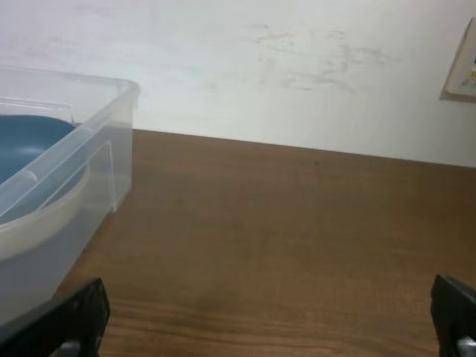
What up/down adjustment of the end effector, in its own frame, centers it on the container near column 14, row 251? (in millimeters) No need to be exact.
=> down 56
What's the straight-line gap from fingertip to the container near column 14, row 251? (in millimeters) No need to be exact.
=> 192
